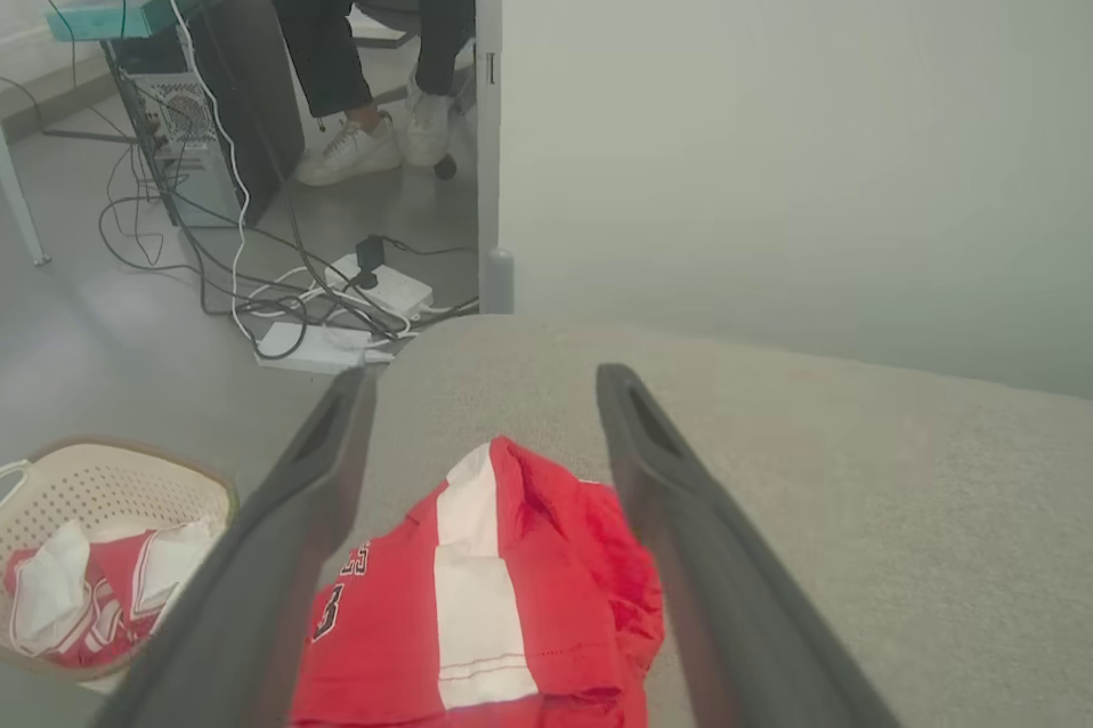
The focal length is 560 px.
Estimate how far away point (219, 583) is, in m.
0.062
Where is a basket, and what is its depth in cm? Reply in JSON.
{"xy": [107, 480], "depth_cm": 70.0}
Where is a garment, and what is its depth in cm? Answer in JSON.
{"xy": [487, 623], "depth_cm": 24.7}
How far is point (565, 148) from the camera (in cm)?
69.6
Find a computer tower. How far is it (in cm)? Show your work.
Pixel: (253, 92)
Endpoints: (190, 34), (262, 211)
Apparent size = sqrt((262 - 190)^2 + (211 - 34)^2) = 191 px
Actual size: about 41.2 cm
Distance = focal length * actual size / apparent size = 560 * 41.2 / 191 = 120.8 cm
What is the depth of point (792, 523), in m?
0.332
